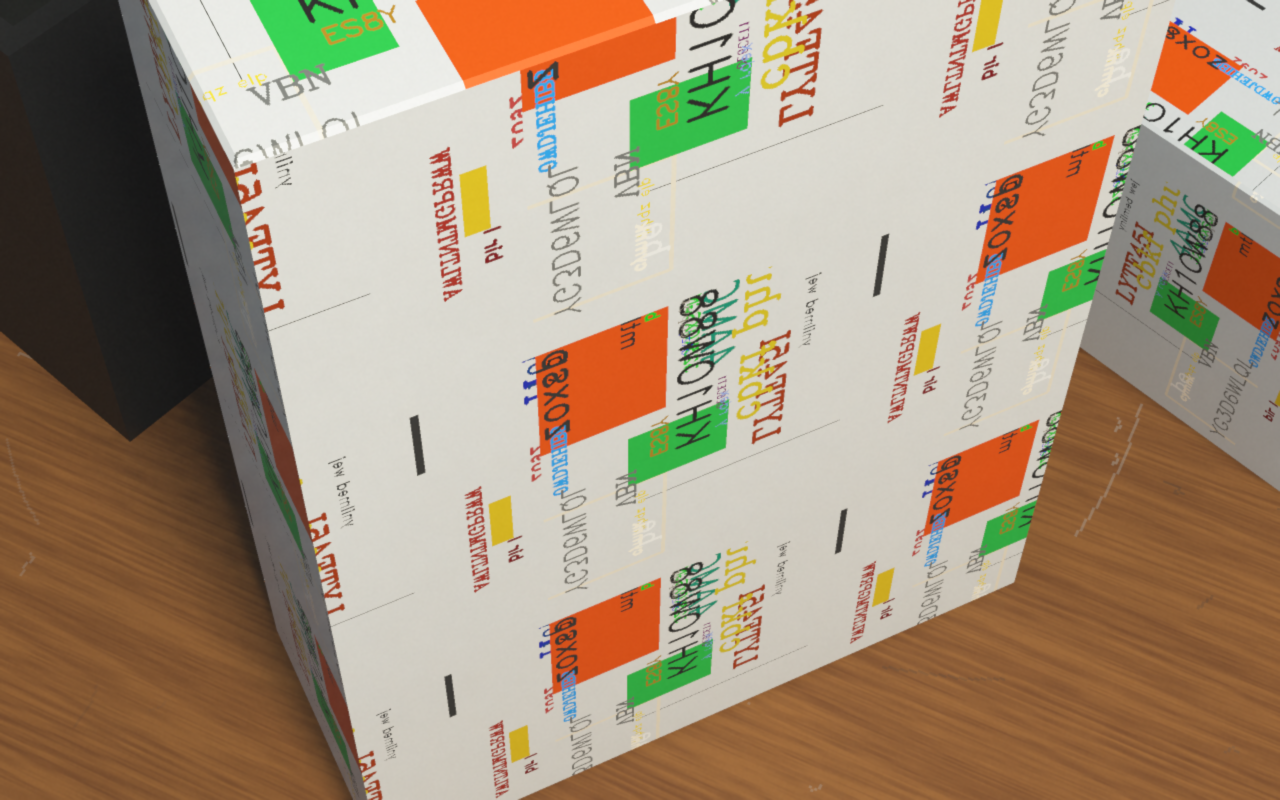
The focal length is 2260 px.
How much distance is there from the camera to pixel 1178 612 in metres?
0.470

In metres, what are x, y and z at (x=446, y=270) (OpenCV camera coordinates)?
(-0.026, -0.018, 0.305)

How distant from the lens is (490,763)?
0.426 metres

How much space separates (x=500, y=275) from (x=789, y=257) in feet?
0.168

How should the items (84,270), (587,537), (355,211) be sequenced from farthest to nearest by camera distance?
(84,270), (587,537), (355,211)

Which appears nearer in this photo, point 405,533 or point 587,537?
point 405,533

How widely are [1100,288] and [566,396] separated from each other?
18.7 centimetres

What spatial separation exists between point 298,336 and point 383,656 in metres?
0.091

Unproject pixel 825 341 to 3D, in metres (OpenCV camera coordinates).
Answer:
(0.030, -0.009, 0.364)

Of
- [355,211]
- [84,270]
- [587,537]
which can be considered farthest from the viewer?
[84,270]

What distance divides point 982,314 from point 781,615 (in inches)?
3.28

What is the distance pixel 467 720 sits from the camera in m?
0.408

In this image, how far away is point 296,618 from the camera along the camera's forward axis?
0.414 m

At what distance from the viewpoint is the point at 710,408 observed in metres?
0.364

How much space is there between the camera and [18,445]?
19.38 inches

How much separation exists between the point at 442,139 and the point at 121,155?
0.168 meters

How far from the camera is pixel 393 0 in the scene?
11.30 inches

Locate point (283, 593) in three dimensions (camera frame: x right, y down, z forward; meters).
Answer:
(-0.066, 0.036, 0.420)

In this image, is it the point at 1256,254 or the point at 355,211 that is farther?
the point at 1256,254

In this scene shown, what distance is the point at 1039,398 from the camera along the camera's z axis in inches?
16.30

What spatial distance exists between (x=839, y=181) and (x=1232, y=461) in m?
0.195

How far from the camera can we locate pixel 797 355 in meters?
0.364
